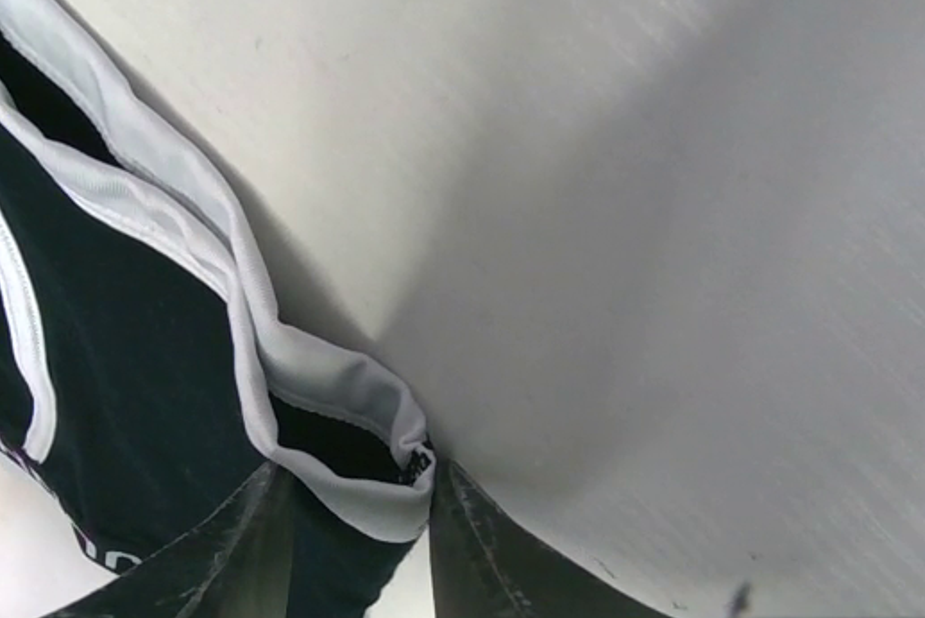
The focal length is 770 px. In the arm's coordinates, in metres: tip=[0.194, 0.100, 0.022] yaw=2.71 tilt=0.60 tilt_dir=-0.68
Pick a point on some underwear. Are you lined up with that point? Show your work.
Underwear: at (111, 339)
Going straight down, the gripper lands at: (352, 461)
Gap right in the image ≈ -0.069 m
Gap up in the image ≈ -0.002 m
Image right, in the arm's axes = (cos(yaw), sin(yaw)) = (cos(2.71), sin(2.71)) = (-0.908, 0.418)
Image up, in the arm's axes = (-sin(yaw), cos(yaw)) = (-0.418, -0.908)
Move = gap right × image right + gap up × image up = -0.069 × (-0.908, 0.418) + (-0.002) × (-0.418, -0.908) = (0.063, -0.027) m
New position = tip + move = (0.194, 0.100) + (0.063, -0.027) = (0.257, 0.073) m
Distance to move = √(0.063² + (-0.027)²) = 0.069 m
Lined up (within 0.02 m)? 0.069 ≥ 0.02, so no
